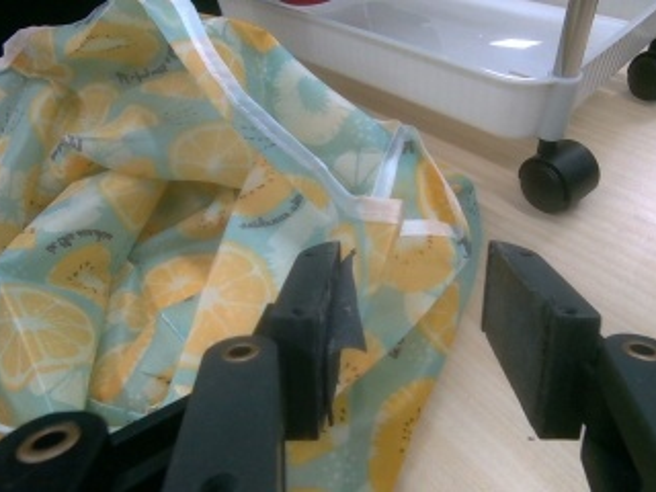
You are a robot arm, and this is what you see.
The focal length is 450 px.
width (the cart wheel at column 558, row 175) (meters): 0.039
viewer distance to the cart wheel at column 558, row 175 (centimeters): 23.4
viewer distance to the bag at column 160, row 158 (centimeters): 22.9
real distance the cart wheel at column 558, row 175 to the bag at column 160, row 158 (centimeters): 20.7
